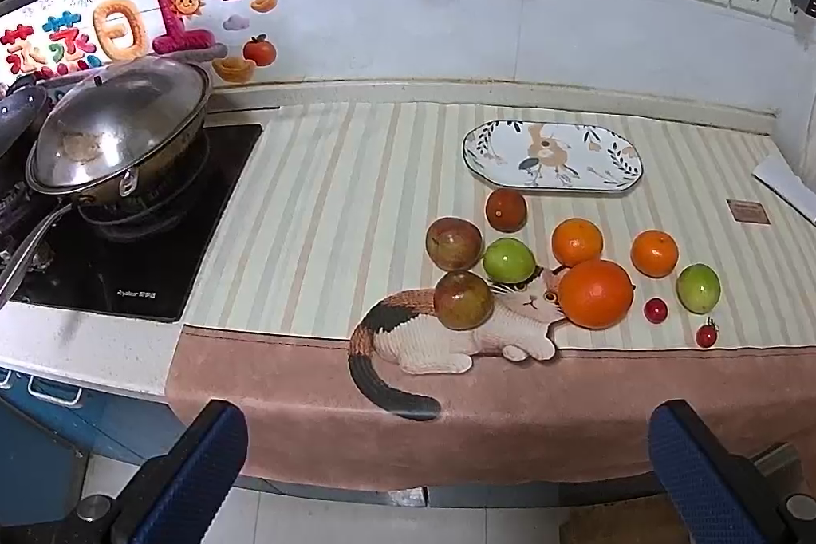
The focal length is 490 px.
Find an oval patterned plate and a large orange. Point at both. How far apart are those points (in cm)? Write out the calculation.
Oval patterned plate: at (519, 155), depth ~ 73.4 cm
Large orange: at (594, 292), depth ~ 52.2 cm
Offset across the image ~ 20.1 cm
Depth offset = 73.4 - 52.2 = 21.2 cm
Total distance = sqrt(offset across the image**2 + depth offset**2) = sqrt(20.1**2 + 21.2**2) = 29.2 cm
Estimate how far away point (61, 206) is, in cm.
50.1
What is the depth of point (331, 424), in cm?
50.1
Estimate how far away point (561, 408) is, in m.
0.492
